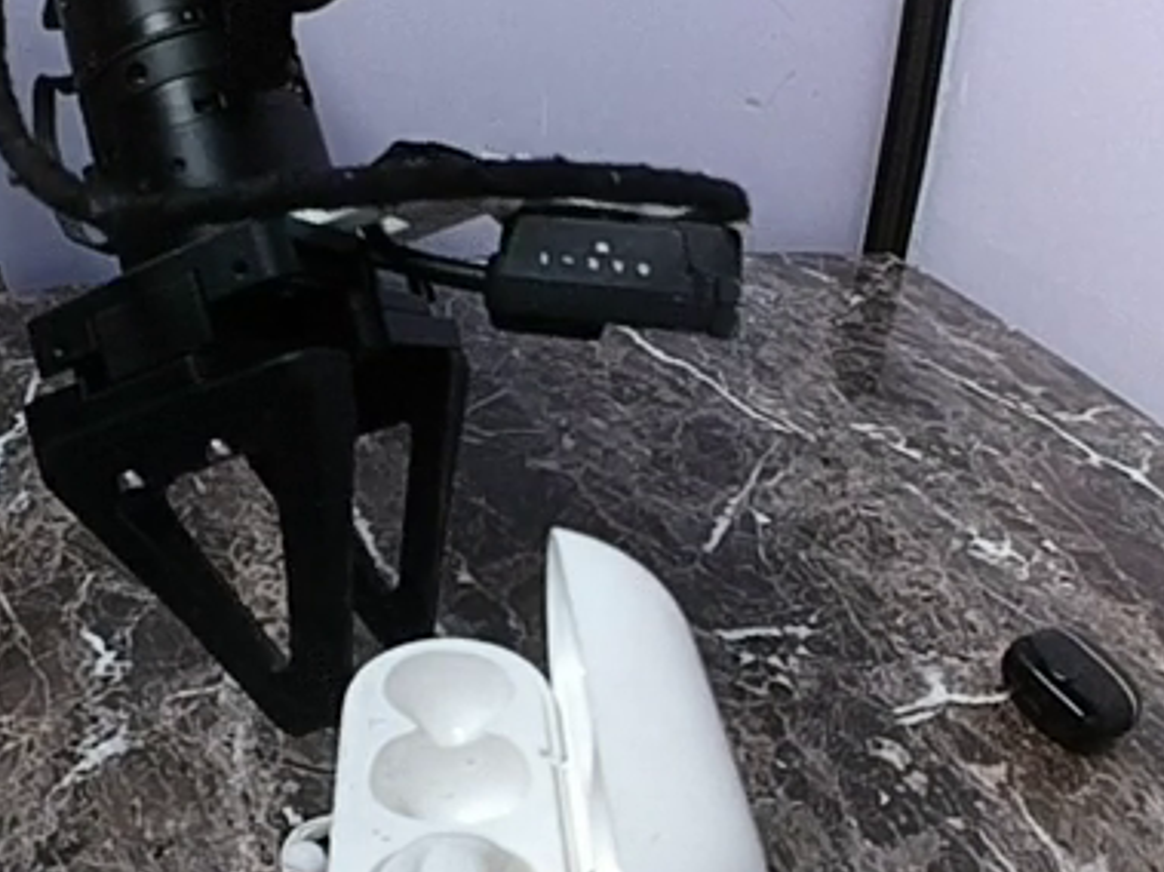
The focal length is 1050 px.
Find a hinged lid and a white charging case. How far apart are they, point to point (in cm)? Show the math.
Hinged lid: pixel (671, 870), depth ~ 7.9 cm
White charging case: pixel (548, 870), depth ~ 9.2 cm
Difference in the image plane ~ 0.9 cm
Depth difference = 9.2 - 7.9 = 1.3 cm
Distance = sqrt(difference in the image plane**2 + depth difference**2) = sqrt(0.9**2 + 1.3**2) = 1.6 cm
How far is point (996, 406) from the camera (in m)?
0.56
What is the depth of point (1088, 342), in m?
0.65
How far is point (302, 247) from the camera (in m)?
0.20
